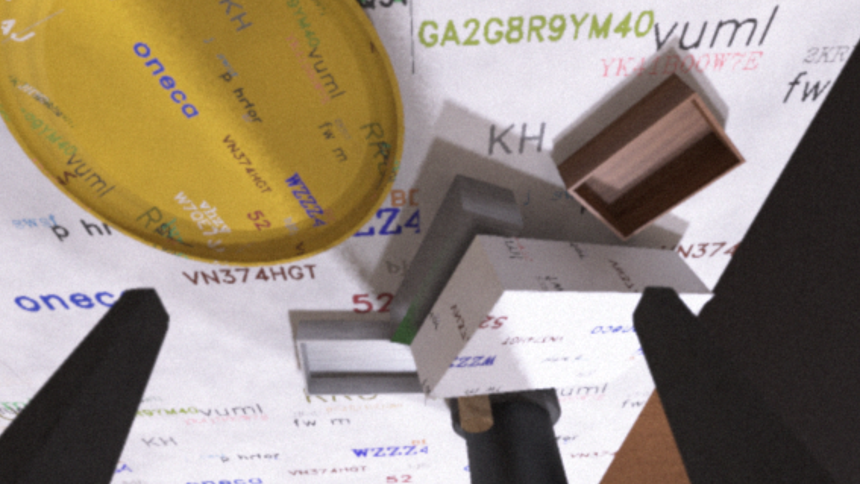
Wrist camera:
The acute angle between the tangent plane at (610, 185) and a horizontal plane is 0°.
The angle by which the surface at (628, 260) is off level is 90°.
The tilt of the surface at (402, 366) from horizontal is 0°.
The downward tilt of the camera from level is 48°.
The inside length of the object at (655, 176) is 6.1cm.
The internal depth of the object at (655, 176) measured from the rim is 1.9cm.
